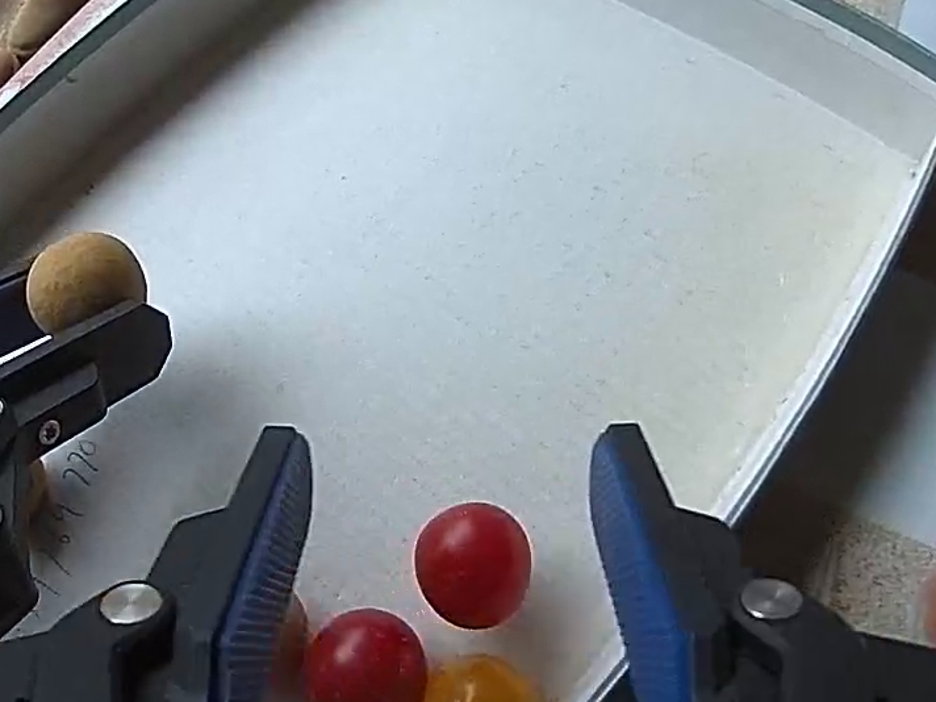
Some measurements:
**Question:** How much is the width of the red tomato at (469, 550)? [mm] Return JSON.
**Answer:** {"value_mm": 21}

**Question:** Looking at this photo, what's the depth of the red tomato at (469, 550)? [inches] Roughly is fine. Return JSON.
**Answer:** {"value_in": 5}

